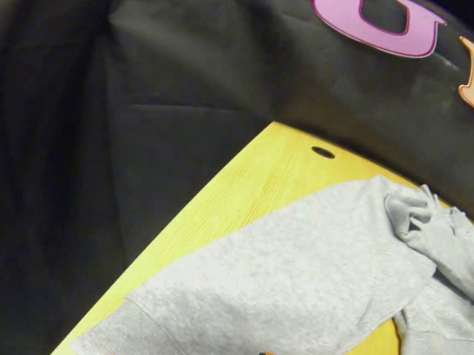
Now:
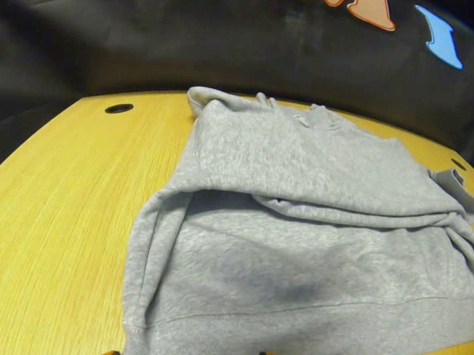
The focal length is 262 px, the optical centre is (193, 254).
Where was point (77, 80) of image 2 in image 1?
[279, 104]
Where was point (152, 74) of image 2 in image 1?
[346, 131]
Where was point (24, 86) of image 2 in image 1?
[234, 87]
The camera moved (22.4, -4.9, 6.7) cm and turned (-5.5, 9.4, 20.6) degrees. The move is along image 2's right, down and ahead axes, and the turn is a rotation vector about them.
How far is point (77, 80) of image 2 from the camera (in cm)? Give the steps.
Match in image 1: (279, 104)
Lens distortion: too large to triangulate
Estimated depth: about 41.4 cm
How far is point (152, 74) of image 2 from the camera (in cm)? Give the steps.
Match in image 1: (346, 131)
Lens distortion: too large to triangulate
Estimated depth: about 42.0 cm
